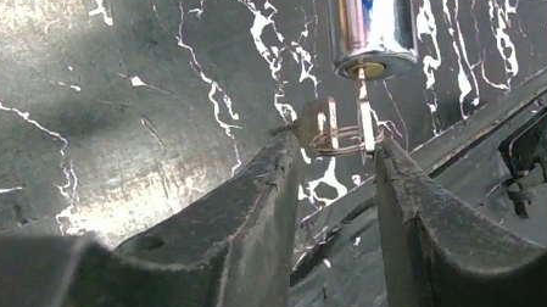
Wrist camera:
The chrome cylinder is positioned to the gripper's right.
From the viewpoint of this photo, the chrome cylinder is 13.7 centimetres away.
